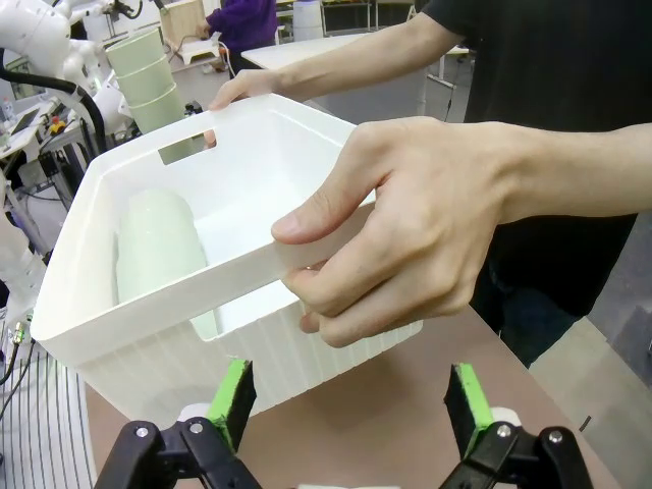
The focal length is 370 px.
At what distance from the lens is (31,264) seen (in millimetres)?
618

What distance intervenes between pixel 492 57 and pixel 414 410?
0.504 m

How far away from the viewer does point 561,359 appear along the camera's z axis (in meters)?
1.388

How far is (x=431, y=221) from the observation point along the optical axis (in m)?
0.146

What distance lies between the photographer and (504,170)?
0.530 feet

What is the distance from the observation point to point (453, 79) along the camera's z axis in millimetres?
3743

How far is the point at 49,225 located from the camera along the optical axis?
76.90 inches

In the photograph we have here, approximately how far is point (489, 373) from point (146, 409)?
0.432 meters

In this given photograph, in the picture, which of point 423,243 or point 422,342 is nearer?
point 423,243

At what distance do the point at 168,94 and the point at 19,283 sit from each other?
0.538 metres

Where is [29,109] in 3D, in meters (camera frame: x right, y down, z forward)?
(-2.367, -1.204, 2.058)

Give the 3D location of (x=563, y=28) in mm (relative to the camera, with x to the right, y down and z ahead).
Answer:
(279, -273, 304)

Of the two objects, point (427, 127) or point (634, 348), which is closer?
point (427, 127)

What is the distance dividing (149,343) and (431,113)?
345.0 cm

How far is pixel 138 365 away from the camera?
17.5 cm

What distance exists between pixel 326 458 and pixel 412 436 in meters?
0.108

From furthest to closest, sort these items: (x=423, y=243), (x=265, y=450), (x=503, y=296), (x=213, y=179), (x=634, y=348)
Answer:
1. (x=634, y=348)
2. (x=503, y=296)
3. (x=213, y=179)
4. (x=265, y=450)
5. (x=423, y=243)

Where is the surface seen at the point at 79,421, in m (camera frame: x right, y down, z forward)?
(-0.485, 0.317, 0.561)

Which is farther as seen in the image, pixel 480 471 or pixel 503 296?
pixel 503 296

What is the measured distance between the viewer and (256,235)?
436mm

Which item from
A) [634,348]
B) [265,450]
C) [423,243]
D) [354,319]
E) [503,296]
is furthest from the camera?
[634,348]

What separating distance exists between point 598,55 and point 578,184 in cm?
26.3

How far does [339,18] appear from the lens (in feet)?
16.318
